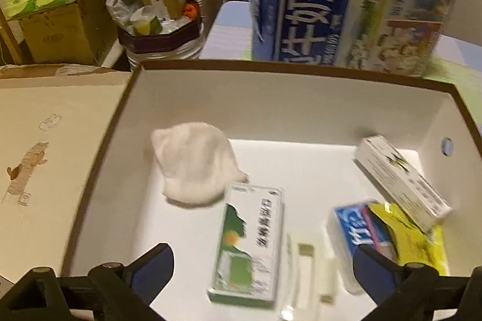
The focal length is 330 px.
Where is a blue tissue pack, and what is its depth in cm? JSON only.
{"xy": [352, 233], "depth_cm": 29.3}
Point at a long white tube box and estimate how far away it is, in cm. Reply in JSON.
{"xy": [402, 180], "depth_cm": 32.3}
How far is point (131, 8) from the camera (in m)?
0.908
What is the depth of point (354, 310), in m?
0.279
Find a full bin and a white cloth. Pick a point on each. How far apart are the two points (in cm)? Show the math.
Full bin: at (158, 20), depth ≈ 93.8 cm
White cloth: at (194, 163), depth ≈ 32.1 cm
Offset in the image plane ≈ 54.8 cm
Depth offset = 93.8 - 32.1 = 61.7 cm
Distance = √(offset in the image plane² + depth offset²) = √(54.8² + 61.7²) = 82.5 cm
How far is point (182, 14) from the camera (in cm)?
100.1
